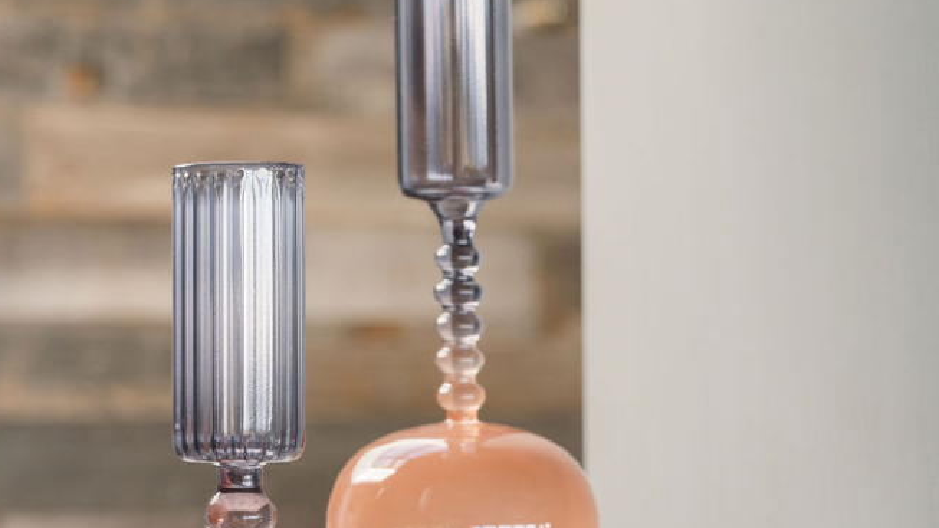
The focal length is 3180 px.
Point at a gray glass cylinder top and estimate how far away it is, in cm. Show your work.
Location: (239, 312)
Endpoints: (239, 164), (239, 465)
Apparent span = 465 - 164 = 301 px
True span ≈ 10.6 cm
Depth = focal length · true span / apparent span = 3180 · 10.6 / 301 = 112.0 cm
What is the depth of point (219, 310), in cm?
111.5
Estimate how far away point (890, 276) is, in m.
1.304
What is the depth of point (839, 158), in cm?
133.2
